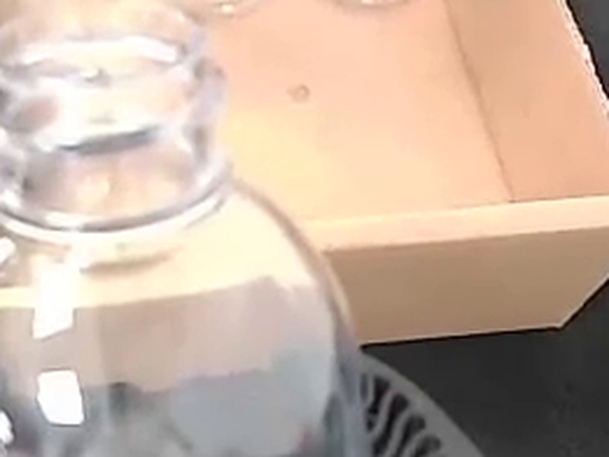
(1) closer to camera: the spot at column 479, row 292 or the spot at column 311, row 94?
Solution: the spot at column 479, row 292
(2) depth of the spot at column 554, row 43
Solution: About 24.2 centimeters from the camera.
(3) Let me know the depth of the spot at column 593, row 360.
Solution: It's about 25.2 centimeters away.
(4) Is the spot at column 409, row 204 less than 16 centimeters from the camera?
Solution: no
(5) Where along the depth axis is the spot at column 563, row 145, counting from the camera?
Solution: Looks like 24.0 centimeters.
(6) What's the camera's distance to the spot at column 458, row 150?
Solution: The spot at column 458, row 150 sits about 27.1 centimeters away.
